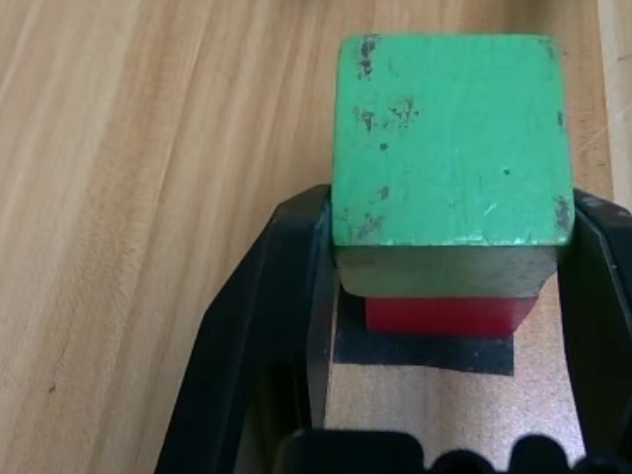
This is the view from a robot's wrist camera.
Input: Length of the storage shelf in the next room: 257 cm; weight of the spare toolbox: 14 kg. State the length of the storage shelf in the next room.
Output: The storage shelf in the next room is 257 cm long.
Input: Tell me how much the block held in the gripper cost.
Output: Can't tell from the photo.
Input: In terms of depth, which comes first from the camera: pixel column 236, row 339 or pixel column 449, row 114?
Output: Pixel column 236, row 339
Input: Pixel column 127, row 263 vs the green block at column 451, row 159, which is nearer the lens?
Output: The green block at column 451, row 159
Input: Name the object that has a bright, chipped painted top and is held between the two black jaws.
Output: It is a green block.
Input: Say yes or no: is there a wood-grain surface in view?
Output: Yes, there is a surface with wood grain in view.
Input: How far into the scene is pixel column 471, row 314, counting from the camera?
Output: 16.1 centimeters
